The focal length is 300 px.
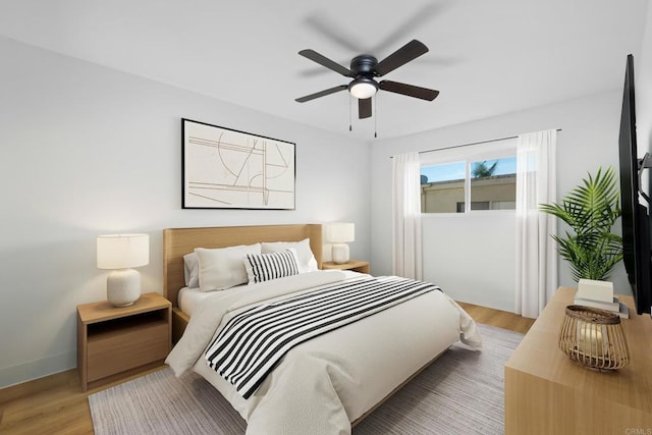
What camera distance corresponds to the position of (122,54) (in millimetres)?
2338

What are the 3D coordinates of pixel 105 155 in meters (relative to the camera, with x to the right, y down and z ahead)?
(-1.90, -0.53, 2.54)

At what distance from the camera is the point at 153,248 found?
2818 mm

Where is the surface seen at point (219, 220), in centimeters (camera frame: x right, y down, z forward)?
(-118, 3, 328)

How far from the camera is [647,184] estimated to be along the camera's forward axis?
212 centimetres

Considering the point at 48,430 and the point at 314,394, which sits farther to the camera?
the point at 48,430

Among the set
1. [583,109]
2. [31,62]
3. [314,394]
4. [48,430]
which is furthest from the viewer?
[583,109]

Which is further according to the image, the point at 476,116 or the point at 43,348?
the point at 476,116

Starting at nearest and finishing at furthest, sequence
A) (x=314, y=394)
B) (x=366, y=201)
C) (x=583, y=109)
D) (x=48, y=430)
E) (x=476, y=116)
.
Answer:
(x=314, y=394), (x=48, y=430), (x=583, y=109), (x=476, y=116), (x=366, y=201)

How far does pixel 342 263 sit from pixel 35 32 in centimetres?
368

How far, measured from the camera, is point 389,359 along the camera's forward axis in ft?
5.79

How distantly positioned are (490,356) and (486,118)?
2.85 m

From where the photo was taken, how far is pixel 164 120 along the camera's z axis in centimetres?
288

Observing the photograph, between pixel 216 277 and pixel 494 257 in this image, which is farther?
pixel 494 257

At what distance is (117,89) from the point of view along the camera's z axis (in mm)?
2594

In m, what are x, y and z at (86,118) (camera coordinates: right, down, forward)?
(-1.98, -0.82, 2.45)

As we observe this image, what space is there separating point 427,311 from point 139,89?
125 inches

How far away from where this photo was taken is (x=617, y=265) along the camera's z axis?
9.83 feet

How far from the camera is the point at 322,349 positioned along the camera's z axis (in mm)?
1554

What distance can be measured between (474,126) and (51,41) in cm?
435

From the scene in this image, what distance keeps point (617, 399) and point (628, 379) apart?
187 millimetres

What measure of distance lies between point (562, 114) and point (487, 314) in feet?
8.02

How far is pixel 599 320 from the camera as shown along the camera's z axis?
1.12 m
